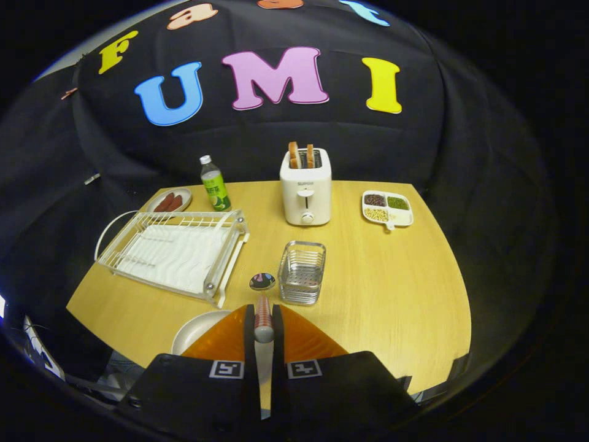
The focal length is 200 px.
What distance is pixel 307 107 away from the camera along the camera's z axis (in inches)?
24.21

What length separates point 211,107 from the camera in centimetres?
59.4

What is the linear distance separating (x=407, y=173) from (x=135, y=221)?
110.0 centimetres

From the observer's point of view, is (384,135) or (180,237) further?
(384,135)

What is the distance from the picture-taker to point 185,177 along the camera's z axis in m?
0.811

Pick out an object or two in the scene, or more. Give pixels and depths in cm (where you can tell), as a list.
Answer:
- wire basket [302, 272]
- toaster [305, 187]: 45.3 cm
- divided tray [387, 209]: 54.2 cm
- green bottle [214, 184]: 53.2 cm
- dish rack [172, 255]: 45.6 cm
- spoon [262, 294]

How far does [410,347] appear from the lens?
0.783ft

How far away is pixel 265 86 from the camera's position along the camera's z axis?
55.1 centimetres

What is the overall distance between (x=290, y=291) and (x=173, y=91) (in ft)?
2.869

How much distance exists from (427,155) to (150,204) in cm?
121.1

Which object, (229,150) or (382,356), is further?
(229,150)

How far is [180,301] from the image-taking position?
351 millimetres

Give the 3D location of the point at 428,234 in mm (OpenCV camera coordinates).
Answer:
(371, 37, 461)

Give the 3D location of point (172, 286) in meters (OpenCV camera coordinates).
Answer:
(-0.237, 0.149, 0.323)

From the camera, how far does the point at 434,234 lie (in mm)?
458

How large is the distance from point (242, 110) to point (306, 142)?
27.6 cm

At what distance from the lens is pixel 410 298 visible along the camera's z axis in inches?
12.81

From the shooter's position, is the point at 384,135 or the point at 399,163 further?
the point at 399,163
